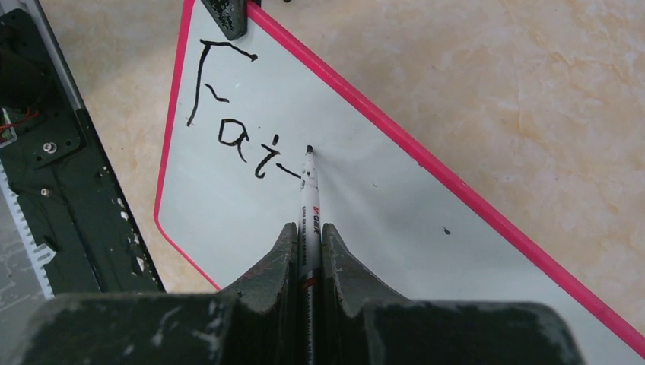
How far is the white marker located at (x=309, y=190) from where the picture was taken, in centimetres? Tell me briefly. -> The distance from the camera to the white marker located at (x=309, y=190) is 15.5 centimetres.
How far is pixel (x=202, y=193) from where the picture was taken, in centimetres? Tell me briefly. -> The distance from the camera to pixel (x=202, y=193) is 27.3 centimetres.
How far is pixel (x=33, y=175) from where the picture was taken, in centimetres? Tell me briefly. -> The distance from the camera to pixel (x=33, y=175) is 39.3 centimetres.
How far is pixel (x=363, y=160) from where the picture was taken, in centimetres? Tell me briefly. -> The distance from the camera to pixel (x=363, y=160) is 17.1 centimetres.
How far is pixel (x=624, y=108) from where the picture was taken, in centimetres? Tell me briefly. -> The distance from the camera to pixel (x=624, y=108) is 36.8 centimetres.
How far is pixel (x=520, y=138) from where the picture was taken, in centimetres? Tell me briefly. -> The distance from the camera to pixel (x=520, y=138) is 37.2 centimetres.
